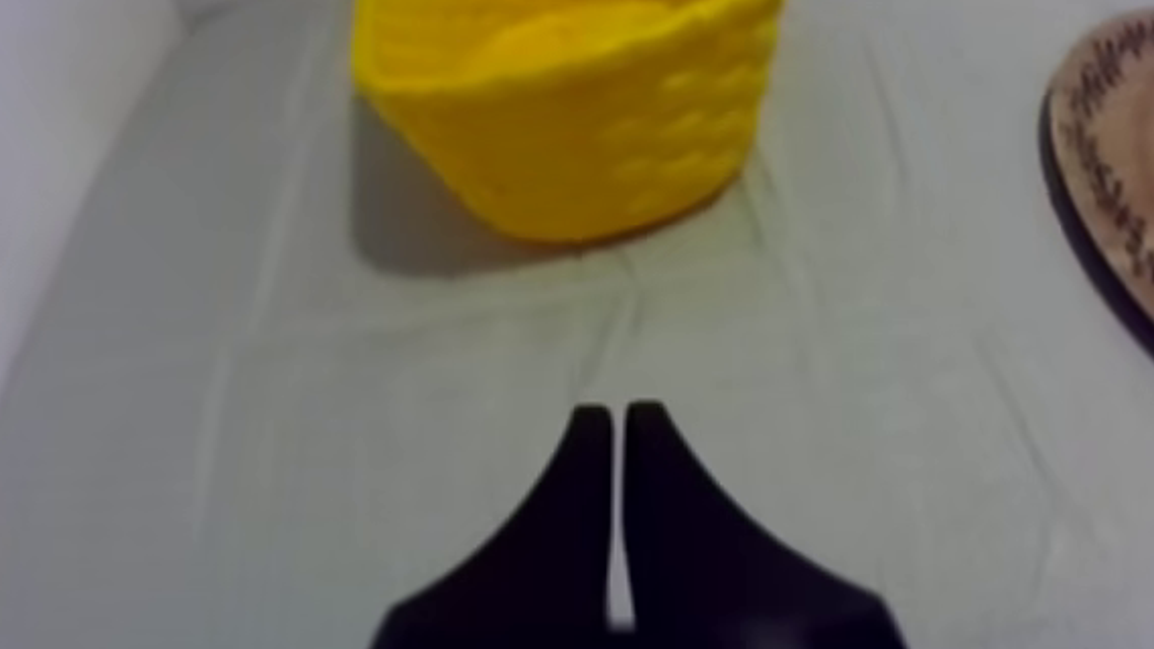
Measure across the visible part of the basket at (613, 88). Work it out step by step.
True span ≈ 17.3 cm
Edges: (353, 70), (767, 70)
Apparent span = 767 − 353 = 414 px
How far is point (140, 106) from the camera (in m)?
0.585
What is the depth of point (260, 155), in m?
0.486
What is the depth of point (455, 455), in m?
0.311
